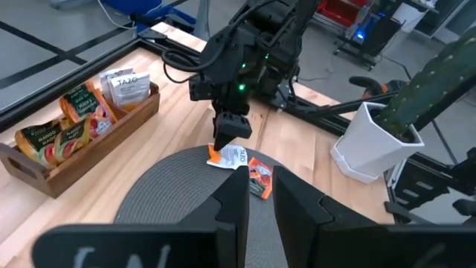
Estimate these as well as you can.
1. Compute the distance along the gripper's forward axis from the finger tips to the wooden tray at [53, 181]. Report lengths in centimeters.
18.0 centimeters
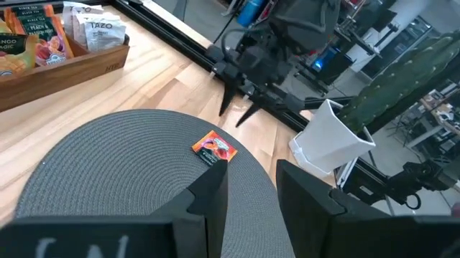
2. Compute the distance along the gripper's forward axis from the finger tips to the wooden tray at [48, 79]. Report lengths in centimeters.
21.9 centimeters
